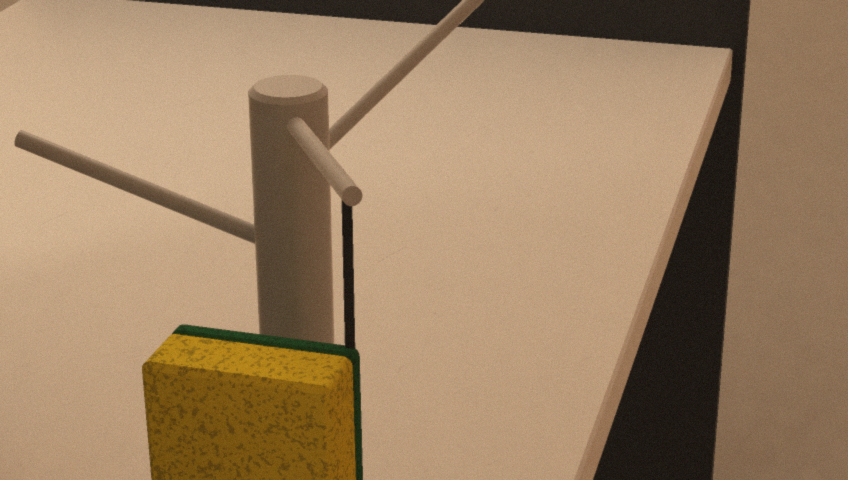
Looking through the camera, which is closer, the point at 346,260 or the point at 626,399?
the point at 346,260

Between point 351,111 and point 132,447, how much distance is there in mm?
315

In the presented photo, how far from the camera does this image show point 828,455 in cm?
205.9

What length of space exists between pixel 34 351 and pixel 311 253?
0.400 meters

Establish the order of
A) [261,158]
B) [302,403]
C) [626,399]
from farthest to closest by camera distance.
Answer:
[626,399] → [261,158] → [302,403]

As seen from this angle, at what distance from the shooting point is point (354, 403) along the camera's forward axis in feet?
1.751

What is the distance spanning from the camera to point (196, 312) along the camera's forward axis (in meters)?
1.008

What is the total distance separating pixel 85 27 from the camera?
151.5 cm

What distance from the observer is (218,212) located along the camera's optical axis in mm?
624

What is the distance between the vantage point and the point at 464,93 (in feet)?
4.449

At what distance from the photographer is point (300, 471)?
52.1 centimetres

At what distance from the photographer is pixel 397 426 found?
0.889m

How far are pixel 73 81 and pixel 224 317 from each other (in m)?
0.450

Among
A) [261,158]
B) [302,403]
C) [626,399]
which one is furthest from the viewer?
[626,399]

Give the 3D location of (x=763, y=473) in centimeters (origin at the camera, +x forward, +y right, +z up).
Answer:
(202.3, 39.8, -27.4)

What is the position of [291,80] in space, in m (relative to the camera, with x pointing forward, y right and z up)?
(0.602, -0.046, 0.056)

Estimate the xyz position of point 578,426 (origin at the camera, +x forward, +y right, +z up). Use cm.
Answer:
(88.8, 8.0, -9.6)

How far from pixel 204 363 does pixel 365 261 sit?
0.552 metres

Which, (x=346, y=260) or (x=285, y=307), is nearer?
(x=346, y=260)

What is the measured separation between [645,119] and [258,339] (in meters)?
0.806

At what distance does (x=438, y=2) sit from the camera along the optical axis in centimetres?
151.1

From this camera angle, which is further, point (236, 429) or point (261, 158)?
point (261, 158)
